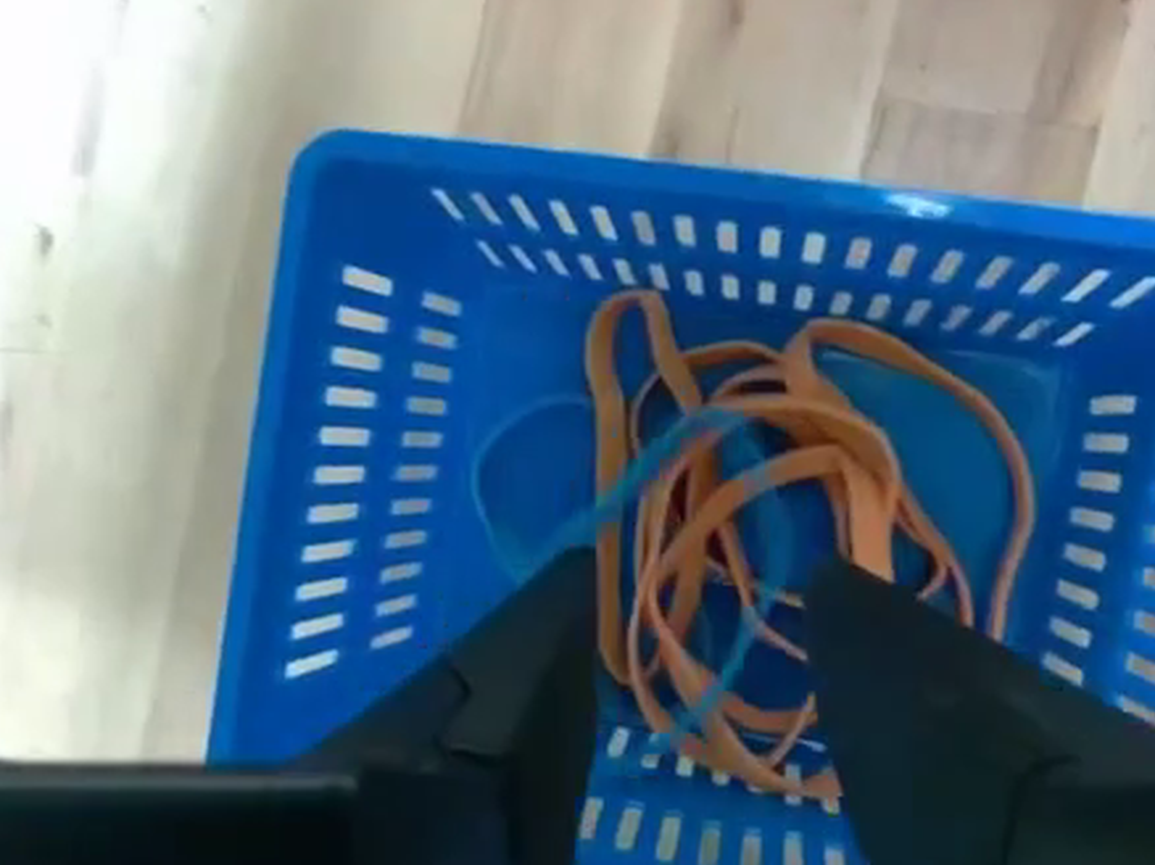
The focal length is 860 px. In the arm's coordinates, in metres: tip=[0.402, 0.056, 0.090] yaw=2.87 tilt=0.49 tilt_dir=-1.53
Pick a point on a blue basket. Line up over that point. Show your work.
Blue basket: pixel (1140, 330)
Where the gripper would land: (726, 586)
Offset right in the image ≈ 0.070 m
Offset up in the image ≈ 0.042 m
Image right, in the arm's axes = (cos(yaw), sin(yaw)) = (cos(2.87), sin(2.87)) = (-0.963, 0.268)
Image up, in the arm's axes = (-sin(yaw), cos(yaw)) = (-0.268, -0.963)
Move = offset right · image right + offset up · image up = 0.070 · (-0.963, 0.268) + 0.042 · (-0.268, -0.963) = (-0.079, -0.022) m
Goal = tip + move = (0.402, 0.056) + (-0.079, -0.022) = (0.323, 0.034) m
Length of the move = √((-0.079)² + (-0.022)²) = 0.082 m
Lined up before moving (within 0.02 m)? 0.082 ≥ 0.02, so no
